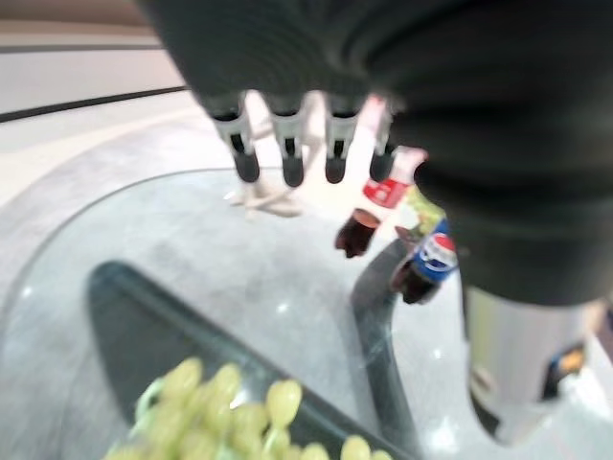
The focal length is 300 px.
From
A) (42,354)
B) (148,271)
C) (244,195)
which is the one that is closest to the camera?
(42,354)

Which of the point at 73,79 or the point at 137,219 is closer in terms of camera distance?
the point at 137,219

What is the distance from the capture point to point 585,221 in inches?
2.38

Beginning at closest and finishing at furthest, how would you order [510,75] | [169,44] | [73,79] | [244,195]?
[510,75] < [169,44] < [244,195] < [73,79]

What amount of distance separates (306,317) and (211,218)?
0.206 m

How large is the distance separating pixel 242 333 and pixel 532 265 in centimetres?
30.4

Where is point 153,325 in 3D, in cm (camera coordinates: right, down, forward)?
(-16.5, 8.0, 30.8)

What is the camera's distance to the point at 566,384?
0.098 metres

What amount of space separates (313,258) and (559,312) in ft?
1.262

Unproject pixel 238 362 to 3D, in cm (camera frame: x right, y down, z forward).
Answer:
(-7.7, 11.8, 30.6)

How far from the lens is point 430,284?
1.372 ft

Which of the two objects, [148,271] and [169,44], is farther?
[148,271]

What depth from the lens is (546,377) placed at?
0.318 feet

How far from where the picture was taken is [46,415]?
22.5cm

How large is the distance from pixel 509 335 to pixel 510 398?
31 millimetres

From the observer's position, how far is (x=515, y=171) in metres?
0.050

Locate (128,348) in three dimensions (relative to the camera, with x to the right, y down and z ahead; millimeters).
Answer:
(-176, 96, 285)

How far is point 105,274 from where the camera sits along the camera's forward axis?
0.328 meters

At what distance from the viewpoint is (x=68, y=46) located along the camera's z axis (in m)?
1.023

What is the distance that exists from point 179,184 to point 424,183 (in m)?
0.461

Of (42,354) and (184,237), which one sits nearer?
(42,354)

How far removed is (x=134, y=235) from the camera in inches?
14.74

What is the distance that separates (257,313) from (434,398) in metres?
0.232
